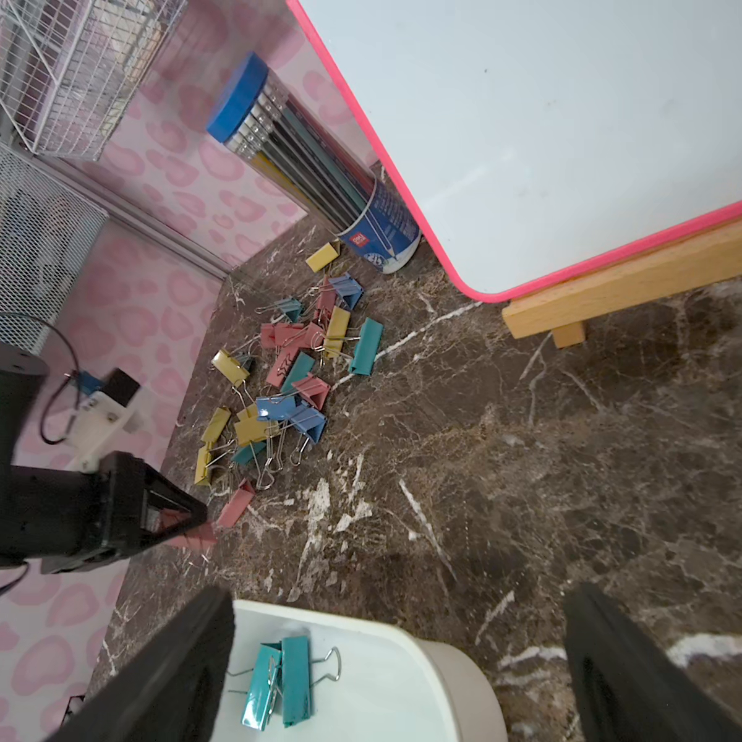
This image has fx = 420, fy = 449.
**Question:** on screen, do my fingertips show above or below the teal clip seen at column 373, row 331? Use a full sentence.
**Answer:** The fingertips appear below the teal clip seen at column 373, row 331 in the photo.

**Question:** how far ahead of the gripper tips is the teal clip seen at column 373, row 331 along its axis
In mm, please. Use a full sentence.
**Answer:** In the pointing direction, the distance still to close between the jaws and the teal clip seen at column 373, row 331 is 326 millimeters.

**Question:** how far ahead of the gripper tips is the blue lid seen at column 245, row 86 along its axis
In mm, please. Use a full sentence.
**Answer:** In the pointing direction, the distance still to close between the jaws and the blue lid seen at column 245, row 86 is 295 millimeters.

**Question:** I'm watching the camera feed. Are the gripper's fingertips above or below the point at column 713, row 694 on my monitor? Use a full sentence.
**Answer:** The gripper's fingertips appear above the point at column 713, row 694 in the picture.

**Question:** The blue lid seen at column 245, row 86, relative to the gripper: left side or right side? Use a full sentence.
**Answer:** Compared with the jaws, the blue lid seen at column 245, row 86 is off to the left.

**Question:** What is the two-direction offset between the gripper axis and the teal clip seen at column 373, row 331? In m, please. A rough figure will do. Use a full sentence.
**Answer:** The sideways and vertical offset from the gripper's axis to the teal clip seen at column 373, row 331 is 0.02 meters to the left and 0.06 meters down.

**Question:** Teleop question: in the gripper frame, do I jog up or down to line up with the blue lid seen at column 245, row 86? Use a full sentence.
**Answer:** In the gripper's own frame, pointing straight at the blue lid seen at column 245, row 86 requires the gripper to move up.

